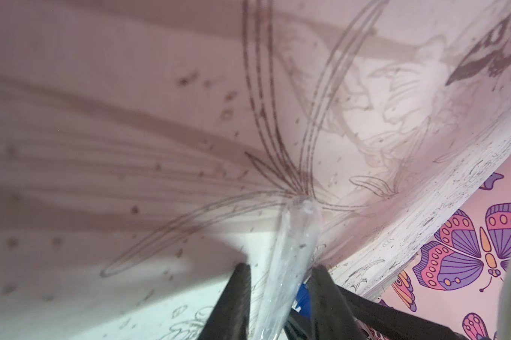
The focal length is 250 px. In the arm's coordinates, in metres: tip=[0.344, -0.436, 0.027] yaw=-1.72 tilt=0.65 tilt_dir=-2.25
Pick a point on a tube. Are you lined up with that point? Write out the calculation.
Tube: pixel (284, 266)
Going straight down, the gripper lands at: (270, 256)
Gap right in the picture ≈ 0.005 m
Gap up in the picture ≈ -0.012 m
Picture right, in the arm's axes = (cos(yaw), sin(yaw)) = (cos(-1.72), sin(-1.72)) = (-0.149, -0.989)
Picture up, in the arm's axes = (-sin(yaw), cos(yaw)) = (0.989, -0.149)
Move = gap right × picture right + gap up × picture up = 0.005 × (-0.149, -0.989) + (-0.012) × (0.989, -0.149) = (-0.013, -0.003) m
Goal = tip + move = (0.344, -0.436) + (-0.013, -0.003) = (0.331, -0.439) m
Length of the move = √((-0.013)² + (-0.003)²) = 0.013 m
Lined up (within 0.02 m)? 0.013 < 0.02, so yes
